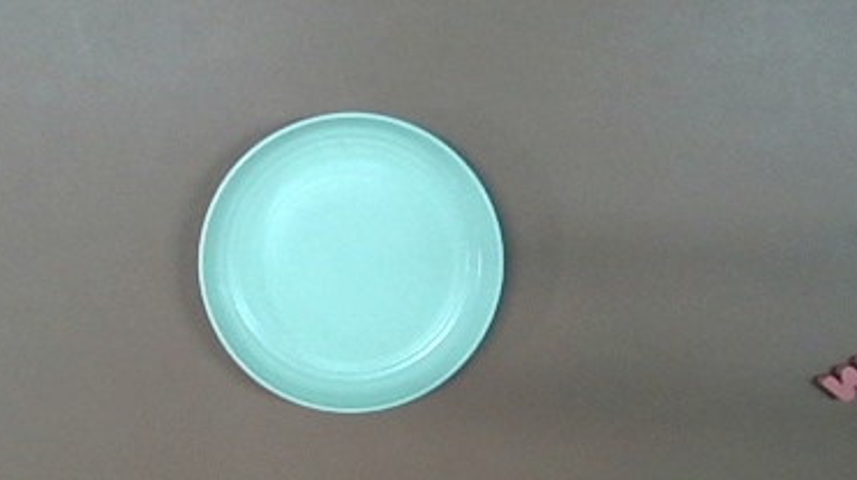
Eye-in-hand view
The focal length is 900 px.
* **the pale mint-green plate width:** 20 cm
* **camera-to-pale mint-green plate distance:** 61 cm
